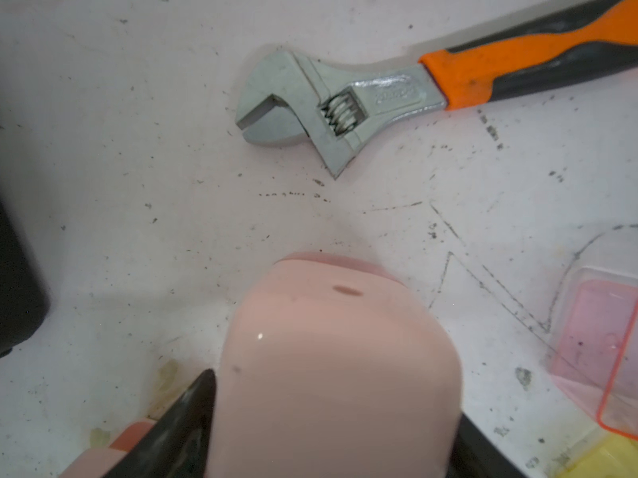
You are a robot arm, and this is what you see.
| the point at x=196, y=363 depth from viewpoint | 14.0 cm |
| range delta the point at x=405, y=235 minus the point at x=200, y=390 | 4.5 cm |
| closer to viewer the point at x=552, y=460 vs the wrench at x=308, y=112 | The wrench at x=308, y=112 |
